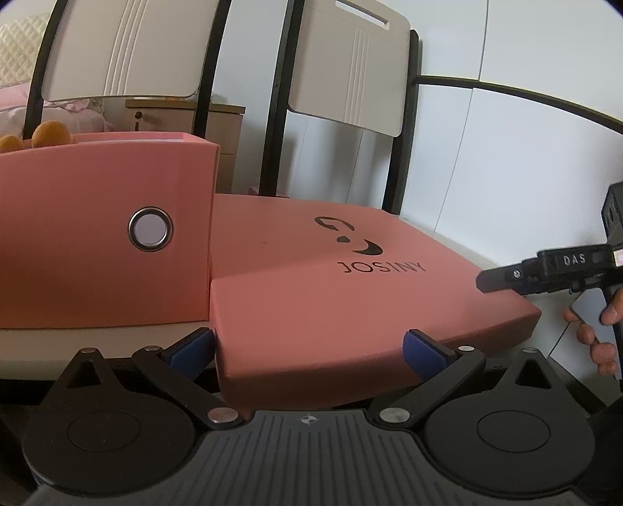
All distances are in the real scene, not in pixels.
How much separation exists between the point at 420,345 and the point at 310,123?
3.525 feet

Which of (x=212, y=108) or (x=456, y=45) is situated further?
(x=212, y=108)

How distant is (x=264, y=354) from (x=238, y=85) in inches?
53.12

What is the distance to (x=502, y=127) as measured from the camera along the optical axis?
1.373 feet

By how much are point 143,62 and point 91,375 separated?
480mm

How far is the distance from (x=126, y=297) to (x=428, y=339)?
0.17 m

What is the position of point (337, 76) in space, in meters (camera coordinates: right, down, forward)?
(0.057, -0.358, 0.482)

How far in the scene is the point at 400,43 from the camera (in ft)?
1.67

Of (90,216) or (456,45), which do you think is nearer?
(90,216)

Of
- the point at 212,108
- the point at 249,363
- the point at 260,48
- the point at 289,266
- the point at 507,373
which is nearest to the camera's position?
the point at 507,373

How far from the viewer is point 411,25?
0.55 meters

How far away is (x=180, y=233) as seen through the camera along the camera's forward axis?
0.16m

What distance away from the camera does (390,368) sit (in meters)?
0.14

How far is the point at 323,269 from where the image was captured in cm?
22.0

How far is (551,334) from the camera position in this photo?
0.33 metres

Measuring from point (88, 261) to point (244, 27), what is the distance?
139.9 cm

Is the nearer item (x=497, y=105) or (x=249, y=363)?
(x=249, y=363)

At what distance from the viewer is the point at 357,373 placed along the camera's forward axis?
0.13 m

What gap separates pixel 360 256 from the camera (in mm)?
259

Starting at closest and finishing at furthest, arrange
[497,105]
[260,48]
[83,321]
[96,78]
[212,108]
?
1. [83,321]
2. [96,78]
3. [497,105]
4. [212,108]
5. [260,48]

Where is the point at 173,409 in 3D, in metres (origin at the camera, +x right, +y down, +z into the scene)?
(-0.033, 0.036, 0.059)

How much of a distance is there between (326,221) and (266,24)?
1.30 metres

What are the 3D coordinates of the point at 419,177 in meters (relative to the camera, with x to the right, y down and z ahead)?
(0.254, -0.193, 0.613)
